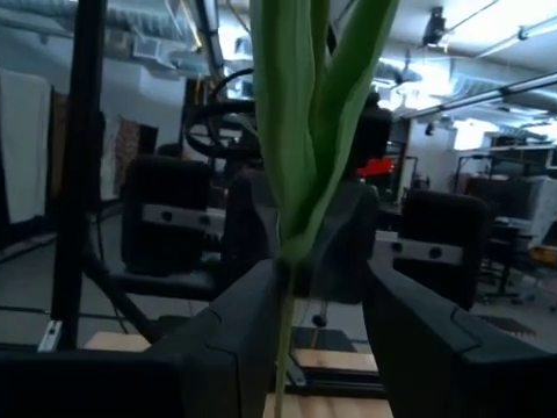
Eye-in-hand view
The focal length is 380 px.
Tell me the distance from the viewpoint to the spot at [37, 180].
Around 3.51 m.
Tell me the distance from the viewpoint to the spot at [537, 341].
Around 3.22 m.
Tell me the distance from the viewpoint to the spot at [388, 379].
Around 0.09 m.
Tell me the distance from the viewpoint to the spot at [548, 321].
Around 3.76 m.
Tell me the distance from the viewpoint to the spot at [334, 366].
Around 0.81 m.
Tell me the distance from the viewpoint to the spot at [417, 52].
Around 4.44 m.
How far back from the lens is the spot at [21, 305]?
Around 2.63 m.
